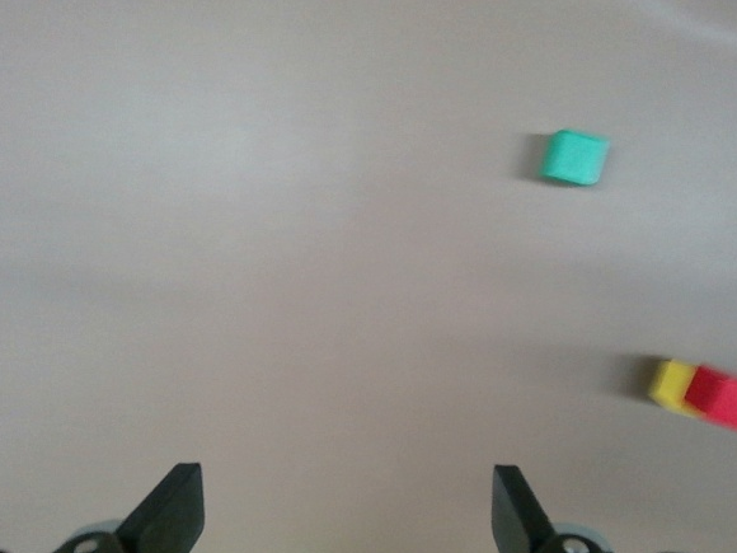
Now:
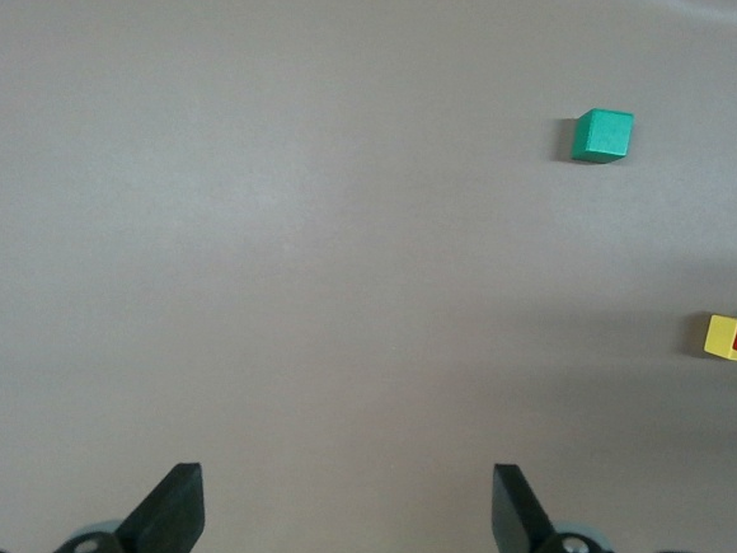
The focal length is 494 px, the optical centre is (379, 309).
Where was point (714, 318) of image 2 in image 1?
[671, 365]
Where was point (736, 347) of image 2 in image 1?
[687, 399]
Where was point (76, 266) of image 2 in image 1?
[7, 239]
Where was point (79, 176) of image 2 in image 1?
[12, 144]
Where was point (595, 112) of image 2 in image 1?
[566, 134]
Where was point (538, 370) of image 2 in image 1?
[478, 396]
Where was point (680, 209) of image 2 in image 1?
[648, 245]
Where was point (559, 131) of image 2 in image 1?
[530, 147]
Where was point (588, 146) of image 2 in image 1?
[555, 170]
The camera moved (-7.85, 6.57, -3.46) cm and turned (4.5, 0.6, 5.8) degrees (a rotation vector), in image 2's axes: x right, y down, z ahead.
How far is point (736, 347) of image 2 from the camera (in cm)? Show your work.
Same point in image 1: (687, 399)
Lens distortion: small
Without the rotation = (687, 399) rotated by (-4.5, -0.6, -5.8) degrees = (694, 407)
Shift in y = 407 - 347 = 60 px
Pixels from centre = 407 - 309 = 98 px
Depth = (focal length * move down - pixels from centre * move ahead) / shift = (494 * 6.57 - 98 * (-3.46)) / 60 = (3245.58 - (-339.08)) / 60 = 3584.66 / 60 = 59.7 cm
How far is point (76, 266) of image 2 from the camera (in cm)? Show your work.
Same point in image 1: (7, 239)
Lens distortion: small
Without the rotation = (7, 239) rotated by (-4.5, -0.6, -5.8) degrees = (-3, 316)
Shift in x = -3 - 76 = -79 px
Pixels from centre = -3 - 379 = -382 px
Depth = (focal length * move right - pixels from centre * move ahead) / shift = (494 * (-7.85) - (-382) * (-3.46)) / (-79) = (-3877.9 - 1321.72) / (-79) = -5199.62 / (-79) = 65.8 cm
